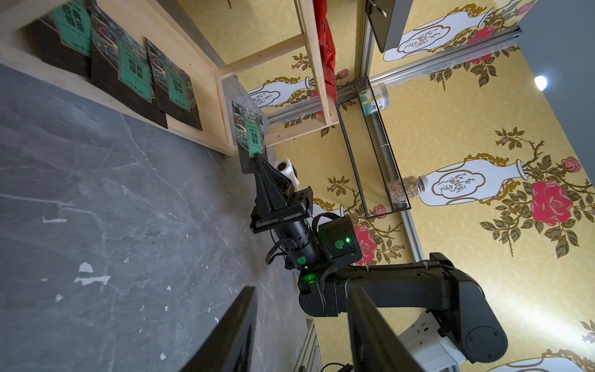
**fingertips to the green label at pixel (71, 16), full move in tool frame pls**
0.180 m to the left, then 0.123 m up, then 0.139 m forward

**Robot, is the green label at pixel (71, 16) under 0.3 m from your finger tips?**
yes

